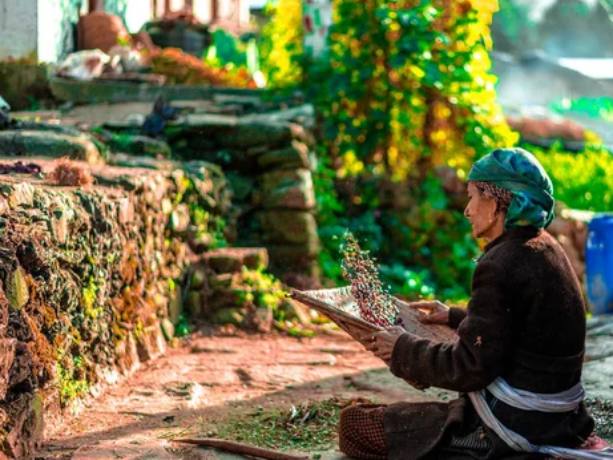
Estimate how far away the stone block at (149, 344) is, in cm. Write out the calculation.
Edge pixels: (136, 351), (165, 338)
Actual size ~ 19.3 cm
Size in the image = sqrt((165 - 136)**2 + (351 - 338)**2) = 32 px
Focal length ~ 970 px
Distance = focal length * actual size / size in the image = 970 * 19.3 / 32 = 585.0 cm
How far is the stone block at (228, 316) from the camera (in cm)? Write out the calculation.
Edge pixels: (209, 316), (245, 318)
Actual size ~ 26.1 cm
Size in the image = sqrt((245 - 209)**2 + (318 - 316)**2) = 36 px
Distance = focal length * actual size / size in the image = 970 * 26.1 / 36 = 703.2 cm
